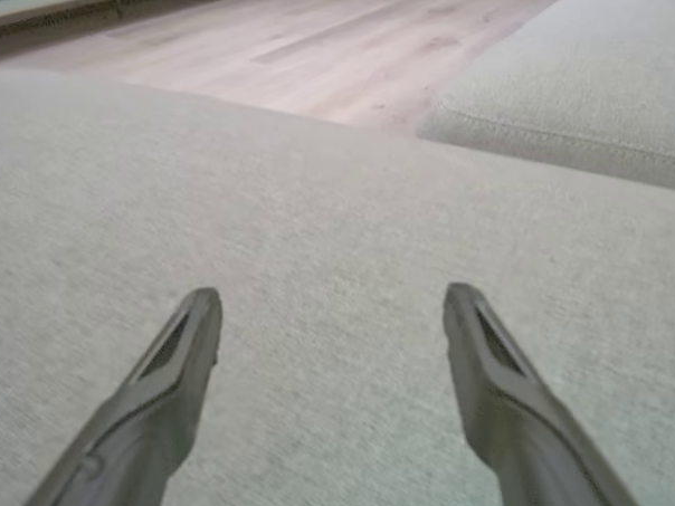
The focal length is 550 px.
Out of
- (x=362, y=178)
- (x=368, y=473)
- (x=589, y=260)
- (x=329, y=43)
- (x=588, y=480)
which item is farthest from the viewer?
(x=329, y=43)

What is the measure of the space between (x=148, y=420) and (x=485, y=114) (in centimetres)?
45.3

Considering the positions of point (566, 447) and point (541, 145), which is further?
point (541, 145)

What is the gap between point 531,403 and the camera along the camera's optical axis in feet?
0.250

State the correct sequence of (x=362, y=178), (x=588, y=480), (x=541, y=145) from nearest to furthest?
(x=588, y=480) → (x=362, y=178) → (x=541, y=145)

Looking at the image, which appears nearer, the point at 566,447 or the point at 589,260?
the point at 566,447

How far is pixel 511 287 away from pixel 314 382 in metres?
0.082

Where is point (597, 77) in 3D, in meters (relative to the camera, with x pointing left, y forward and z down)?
(-0.226, 0.482, -0.153)

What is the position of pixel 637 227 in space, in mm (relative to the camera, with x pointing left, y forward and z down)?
(-130, 241, -11)

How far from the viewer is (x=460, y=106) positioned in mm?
497

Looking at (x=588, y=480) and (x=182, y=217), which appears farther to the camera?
(x=182, y=217)

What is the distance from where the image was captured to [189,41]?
79.13 inches

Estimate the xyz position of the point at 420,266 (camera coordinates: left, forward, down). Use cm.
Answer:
(-3.1, 20.9, 0.5)

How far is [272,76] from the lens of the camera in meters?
1.657

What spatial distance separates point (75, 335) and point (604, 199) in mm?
239

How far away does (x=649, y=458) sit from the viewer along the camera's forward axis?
0.463 ft

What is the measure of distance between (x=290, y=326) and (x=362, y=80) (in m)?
1.517

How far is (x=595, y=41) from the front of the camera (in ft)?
1.806

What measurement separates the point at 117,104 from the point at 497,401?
0.385m

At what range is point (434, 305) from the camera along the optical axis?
191 mm

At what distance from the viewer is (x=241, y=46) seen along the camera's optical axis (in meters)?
1.944

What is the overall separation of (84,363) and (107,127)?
219 mm

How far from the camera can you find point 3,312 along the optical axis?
0.193 metres
